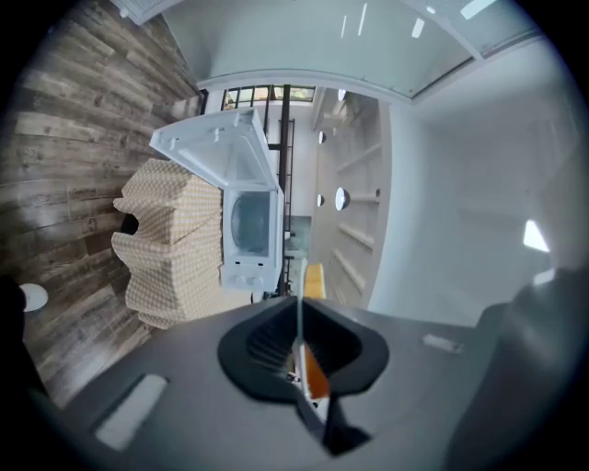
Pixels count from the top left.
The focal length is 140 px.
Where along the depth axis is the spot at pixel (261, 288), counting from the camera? 67.7 cm.
